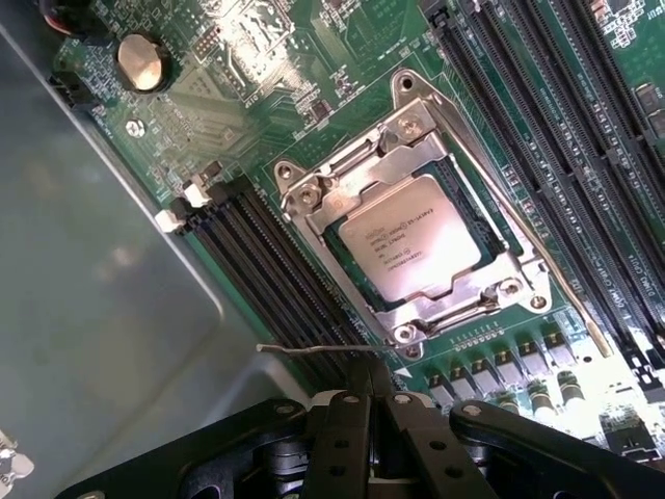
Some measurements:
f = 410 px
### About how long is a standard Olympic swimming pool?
50 metres

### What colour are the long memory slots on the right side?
The long memory slots on the right are black.

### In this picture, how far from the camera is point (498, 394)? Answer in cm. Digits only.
17.6

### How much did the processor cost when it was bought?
Can't tell from the photo

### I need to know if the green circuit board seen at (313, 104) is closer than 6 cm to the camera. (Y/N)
N

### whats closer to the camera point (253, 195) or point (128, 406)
point (128, 406)

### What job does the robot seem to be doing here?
Working on a computer's processor socket

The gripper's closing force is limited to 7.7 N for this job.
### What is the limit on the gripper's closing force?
7.7 N

